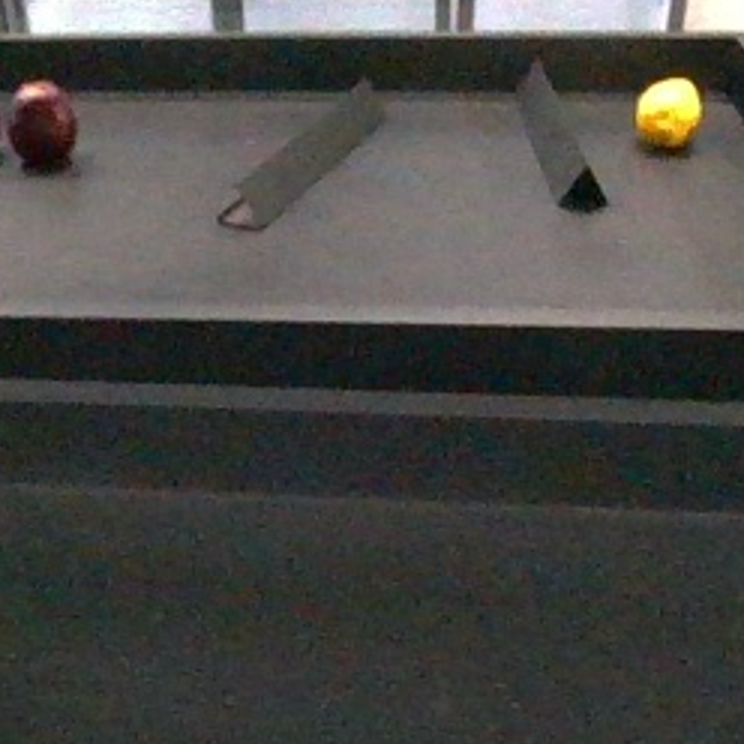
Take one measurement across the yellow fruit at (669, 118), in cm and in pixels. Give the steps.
Physical size ≈ 8.3 cm
Edge pixels: (669, 79), (669, 154)
Apparent size = 154 - 79 = 75 px
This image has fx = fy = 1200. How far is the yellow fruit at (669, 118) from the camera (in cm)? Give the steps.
Distance from the camera = focal length * physical size / apparent size = 1200 * 8.3 / 75 = 132.8 cm
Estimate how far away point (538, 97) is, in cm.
144.0
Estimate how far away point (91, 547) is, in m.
0.778
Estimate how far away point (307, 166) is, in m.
1.302
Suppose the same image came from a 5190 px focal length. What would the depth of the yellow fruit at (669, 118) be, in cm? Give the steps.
Distance from the camera = focal length * physical size / apparent size = 5190 * 8.3 / 75 = 574.4 cm
